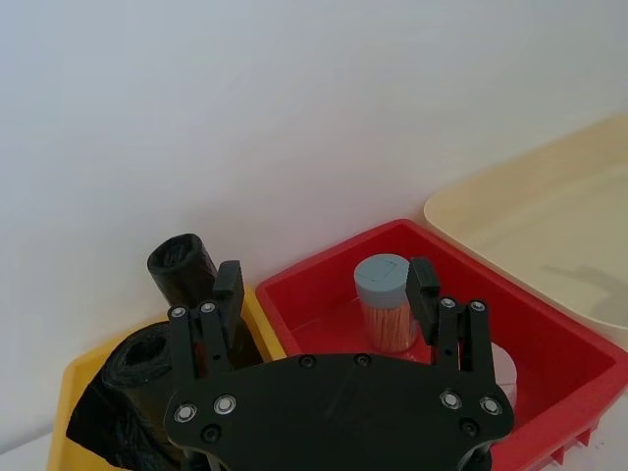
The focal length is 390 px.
- depth of the spot at pixel (271, 25): 310 millimeters.
- the spot at pixel (527, 214) distance from viewpoint: 507 millimeters.
- the spot at pixel (459, 235) z-depth: 470 millimeters.
- estimated depth of the spot at pixel (324, 236): 407 millimeters.
- farther target (the spot at pixel (109, 331), the spot at pixel (510, 383)): The spot at pixel (109, 331).
